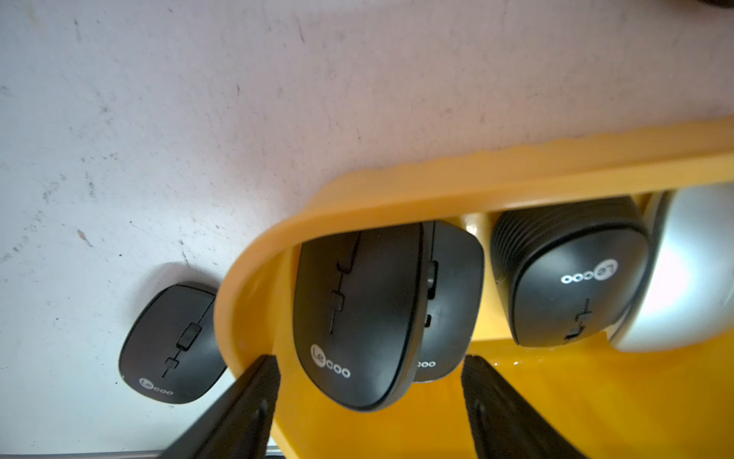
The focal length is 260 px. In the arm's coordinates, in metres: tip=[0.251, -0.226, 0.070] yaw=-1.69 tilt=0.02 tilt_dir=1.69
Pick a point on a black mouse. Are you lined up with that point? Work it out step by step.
Black mouse: at (172, 364)
Spot straight below the gripper: (367, 370)
Error right in the image ≈ -0.116 m
Error up in the image ≈ -0.048 m, after correcting for the viewing angle (in raw pixels, the point is above the landing spot)
Image right, in the arm's axes = (cos(yaw), sin(yaw)) = (cos(-1.69), sin(-1.69)) = (-0.119, -0.993)
Image up, in the arm's axes = (-sin(yaw), cos(yaw)) = (0.993, -0.119)
Move = error right × image right + error up × image up = -0.116 × (-0.119, -0.993) + (-0.048) × (0.993, -0.119) = (-0.034, 0.121) m
Goal = tip + move = (0.251, -0.226) + (-0.034, 0.121) = (0.217, -0.105) m
Distance to move = √((-0.034)² + 0.121²) = 0.126 m
Lined up (within 0.02 m)? 0.126 ≥ 0.02, so no
